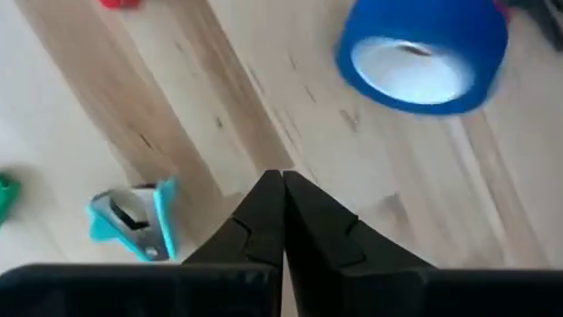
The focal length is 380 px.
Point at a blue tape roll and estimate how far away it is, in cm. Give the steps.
Location: (424, 9)
Edge pixels: (348, 18), (498, 67)
Span in pixels = sqrt((498 - 348)^2 + (67 - 18)^2) = 158 px
Real span: about 6.5 cm
Depth = focal length * real span / span in pixels = 380 * 6.5 / 158 = 15.6 cm
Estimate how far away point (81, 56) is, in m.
0.20
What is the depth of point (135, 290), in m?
0.04
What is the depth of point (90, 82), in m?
0.20
